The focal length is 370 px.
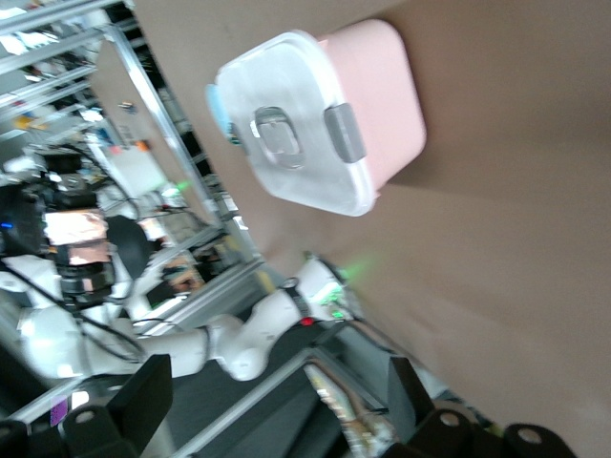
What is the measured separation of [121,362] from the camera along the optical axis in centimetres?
73.2

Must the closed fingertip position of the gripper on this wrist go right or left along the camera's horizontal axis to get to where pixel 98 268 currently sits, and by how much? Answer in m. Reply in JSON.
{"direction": "left", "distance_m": 0.231}

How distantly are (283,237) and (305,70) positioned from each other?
0.911 meters

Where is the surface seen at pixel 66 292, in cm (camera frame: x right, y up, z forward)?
(-27.5, -7.1, 41.7)

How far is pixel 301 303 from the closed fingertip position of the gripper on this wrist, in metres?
0.905

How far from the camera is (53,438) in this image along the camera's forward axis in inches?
3.95

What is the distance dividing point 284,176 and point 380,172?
189 mm

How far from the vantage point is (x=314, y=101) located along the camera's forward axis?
1.362ft

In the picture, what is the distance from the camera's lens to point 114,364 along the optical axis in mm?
722

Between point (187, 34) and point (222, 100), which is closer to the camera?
point (222, 100)

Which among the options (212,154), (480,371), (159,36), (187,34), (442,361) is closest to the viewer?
(480,371)

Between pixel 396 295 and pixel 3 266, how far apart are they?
0.699m

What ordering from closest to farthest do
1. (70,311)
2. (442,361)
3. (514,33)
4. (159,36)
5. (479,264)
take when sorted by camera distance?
(514,33) < (70,311) < (479,264) < (442,361) < (159,36)

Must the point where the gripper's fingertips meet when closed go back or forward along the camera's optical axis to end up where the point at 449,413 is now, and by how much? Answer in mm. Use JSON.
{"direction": "back", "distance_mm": 58}

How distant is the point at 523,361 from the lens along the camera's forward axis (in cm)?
60.4

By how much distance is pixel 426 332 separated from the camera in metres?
0.819

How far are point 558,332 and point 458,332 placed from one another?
0.220m

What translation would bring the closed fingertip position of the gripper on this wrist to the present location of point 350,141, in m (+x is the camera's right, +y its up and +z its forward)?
(0.059, 0.160, 0.251)

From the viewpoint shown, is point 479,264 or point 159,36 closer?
point 479,264

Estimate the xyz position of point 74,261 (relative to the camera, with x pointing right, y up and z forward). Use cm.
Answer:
(-25.5, -3.4, 40.2)

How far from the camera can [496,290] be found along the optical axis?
0.565 m

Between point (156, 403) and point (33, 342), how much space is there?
2.208 feet

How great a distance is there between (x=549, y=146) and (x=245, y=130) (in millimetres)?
434

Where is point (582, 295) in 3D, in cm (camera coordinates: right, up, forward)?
(33.7, -7.9, 44.8)

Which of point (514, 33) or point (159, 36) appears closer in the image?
point (514, 33)

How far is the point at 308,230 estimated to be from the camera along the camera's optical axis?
3.468 feet

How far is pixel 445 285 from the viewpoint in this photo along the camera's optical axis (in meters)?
0.668
